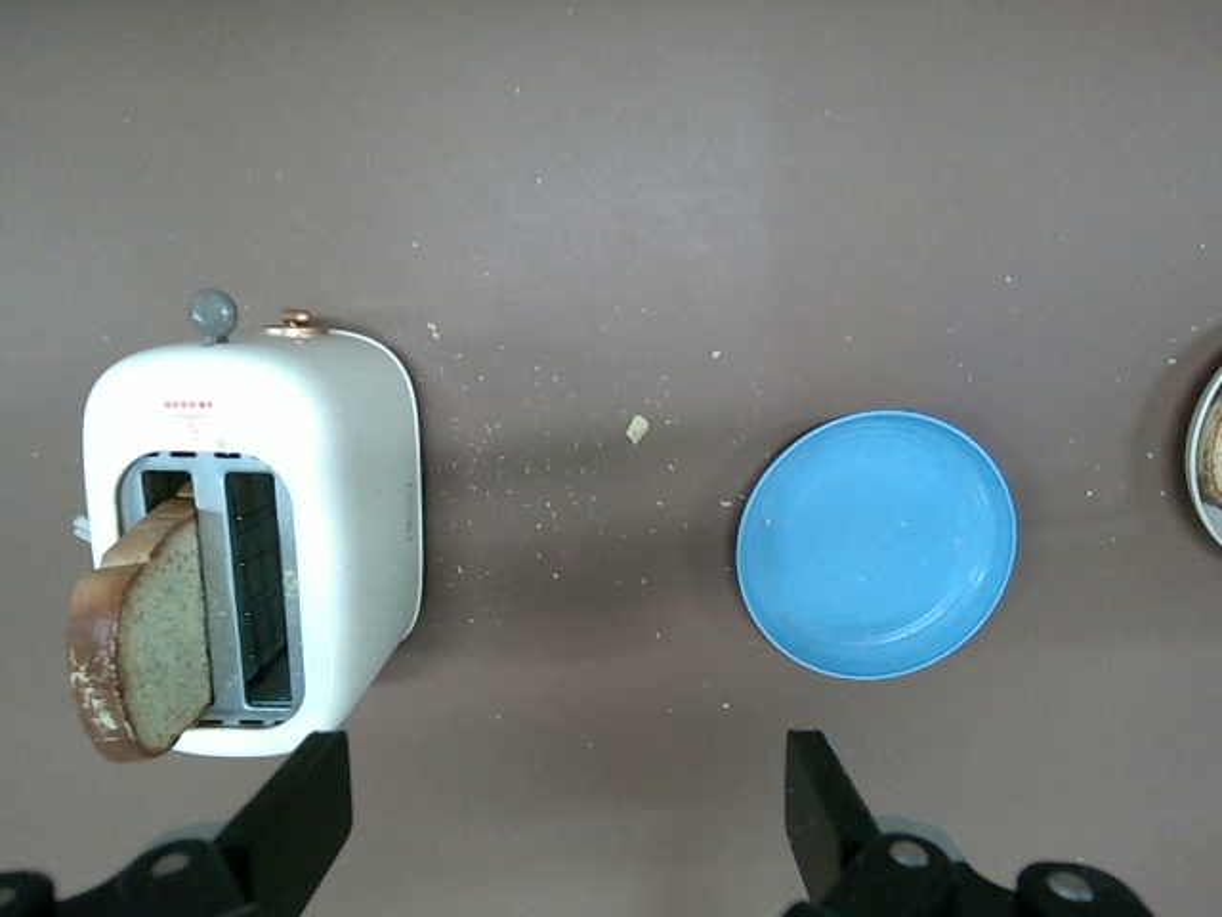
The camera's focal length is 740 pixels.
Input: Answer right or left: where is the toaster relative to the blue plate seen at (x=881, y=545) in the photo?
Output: left
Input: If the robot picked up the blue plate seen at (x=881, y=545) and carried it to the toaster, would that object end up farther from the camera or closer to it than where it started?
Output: closer
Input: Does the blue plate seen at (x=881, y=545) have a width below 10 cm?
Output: Nope
